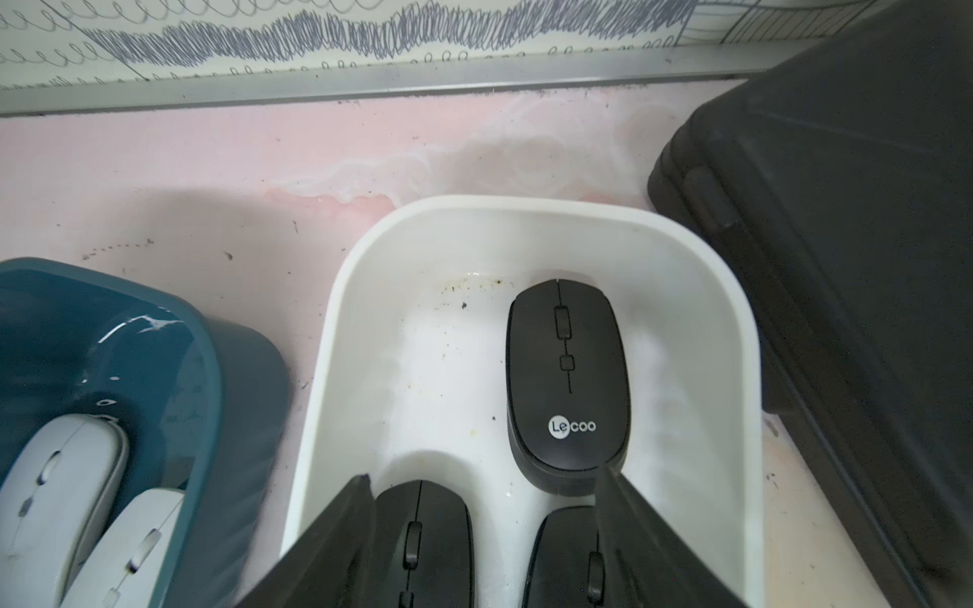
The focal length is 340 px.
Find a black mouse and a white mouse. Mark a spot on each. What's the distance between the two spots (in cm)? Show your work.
Black mouse: at (569, 404), depth ≈ 15.5 cm
White mouse: at (119, 573), depth ≈ 16.8 cm
Difference across the image ≈ 23.3 cm
Depth difference = 16.8 - 15.5 = 1.3 cm
Distance = sqrt(difference across the image^2 + depth difference^2) = sqrt(23.3^2 + 1.3^2) = 23.3 cm
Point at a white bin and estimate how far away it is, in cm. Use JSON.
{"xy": [407, 408], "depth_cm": 18.9}
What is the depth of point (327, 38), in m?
0.237
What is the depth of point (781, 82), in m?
0.136
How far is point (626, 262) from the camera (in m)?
0.156
